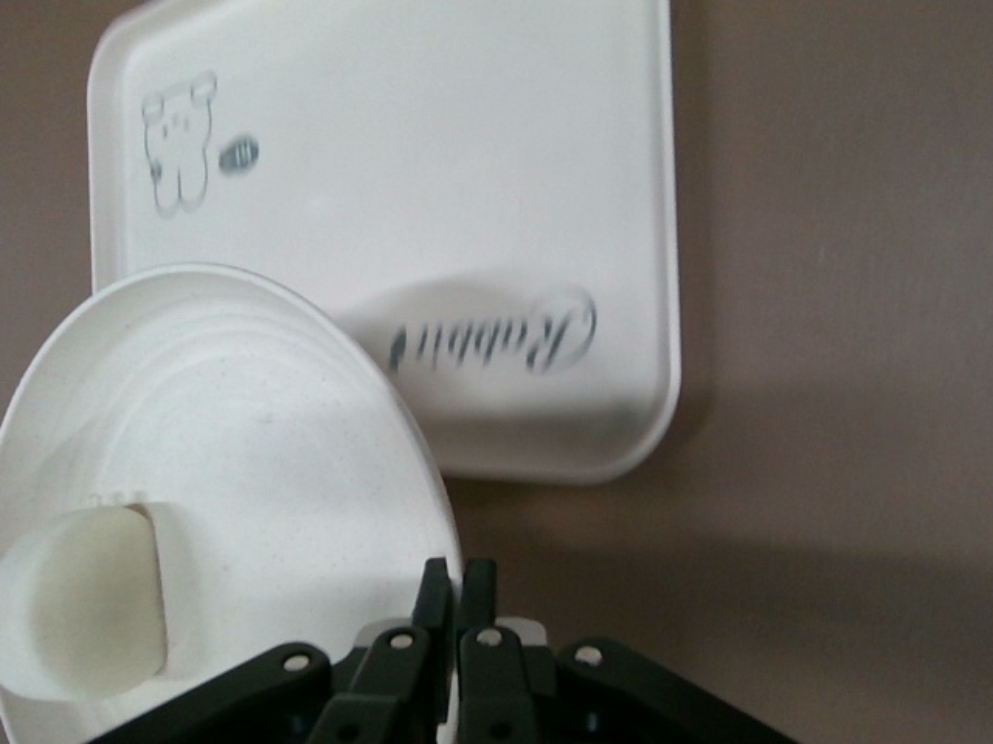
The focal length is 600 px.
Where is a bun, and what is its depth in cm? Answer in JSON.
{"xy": [86, 620], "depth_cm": 18.2}
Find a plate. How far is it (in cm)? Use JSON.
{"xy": [235, 465], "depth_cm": 19.1}
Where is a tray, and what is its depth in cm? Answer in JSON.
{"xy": [464, 185], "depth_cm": 22.3}
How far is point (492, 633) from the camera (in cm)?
11.8
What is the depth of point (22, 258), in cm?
37.8
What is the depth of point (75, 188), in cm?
35.0
